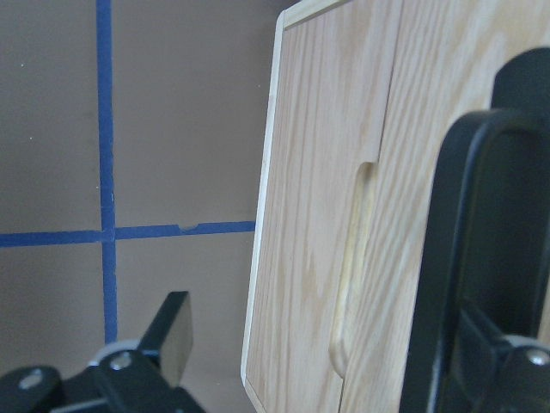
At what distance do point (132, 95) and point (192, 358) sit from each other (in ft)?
0.757

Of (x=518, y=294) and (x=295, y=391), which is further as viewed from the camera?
(x=295, y=391)

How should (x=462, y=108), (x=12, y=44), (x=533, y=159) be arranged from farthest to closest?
(x=12, y=44), (x=462, y=108), (x=533, y=159)

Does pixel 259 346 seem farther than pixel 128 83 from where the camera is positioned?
Yes

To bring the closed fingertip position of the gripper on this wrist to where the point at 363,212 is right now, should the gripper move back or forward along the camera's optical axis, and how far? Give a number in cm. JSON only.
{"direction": "forward", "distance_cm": 6.0}

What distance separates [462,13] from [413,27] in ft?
0.089

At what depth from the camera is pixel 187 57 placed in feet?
1.006

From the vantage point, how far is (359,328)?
0.713ft

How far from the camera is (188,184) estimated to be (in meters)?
0.328

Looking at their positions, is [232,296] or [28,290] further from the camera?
[232,296]

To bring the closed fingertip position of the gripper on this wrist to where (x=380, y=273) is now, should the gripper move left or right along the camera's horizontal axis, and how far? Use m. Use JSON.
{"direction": "right", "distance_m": 0.038}

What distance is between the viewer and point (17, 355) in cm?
30.4

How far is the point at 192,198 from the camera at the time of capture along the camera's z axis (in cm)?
33.1

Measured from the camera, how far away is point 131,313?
0.332 m

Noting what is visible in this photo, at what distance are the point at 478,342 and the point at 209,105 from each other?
26.5 cm

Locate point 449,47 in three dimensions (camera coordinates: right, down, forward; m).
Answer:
(0.070, -0.065, 0.166)

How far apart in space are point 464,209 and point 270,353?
9.30 inches

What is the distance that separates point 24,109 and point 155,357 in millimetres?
241

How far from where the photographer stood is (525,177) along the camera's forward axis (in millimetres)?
138

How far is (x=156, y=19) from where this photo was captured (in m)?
0.293

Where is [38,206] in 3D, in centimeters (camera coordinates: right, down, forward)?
(-17.5, 0.1, 28.8)

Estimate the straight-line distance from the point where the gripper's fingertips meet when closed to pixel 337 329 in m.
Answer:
0.086

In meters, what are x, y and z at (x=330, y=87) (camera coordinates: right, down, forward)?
(0.030, -0.073, 0.248)

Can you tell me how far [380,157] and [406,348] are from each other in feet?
0.304

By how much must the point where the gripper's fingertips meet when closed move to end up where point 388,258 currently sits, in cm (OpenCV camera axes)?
(4.1, -1.2, 3.9)

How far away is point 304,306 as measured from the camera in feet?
0.884

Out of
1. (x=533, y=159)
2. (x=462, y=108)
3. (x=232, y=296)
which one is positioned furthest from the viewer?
(x=232, y=296)
